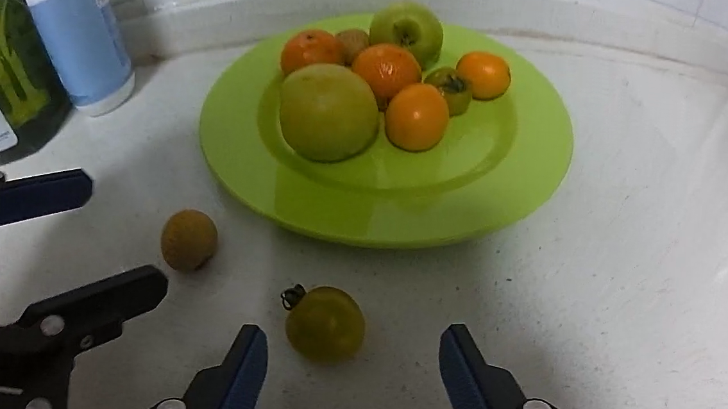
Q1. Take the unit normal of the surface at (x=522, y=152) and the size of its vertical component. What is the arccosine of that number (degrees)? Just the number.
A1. 18

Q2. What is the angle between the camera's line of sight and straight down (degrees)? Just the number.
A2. 40

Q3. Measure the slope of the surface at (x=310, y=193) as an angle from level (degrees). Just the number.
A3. 17

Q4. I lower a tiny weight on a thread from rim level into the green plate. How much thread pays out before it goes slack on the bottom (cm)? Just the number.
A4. 1.4

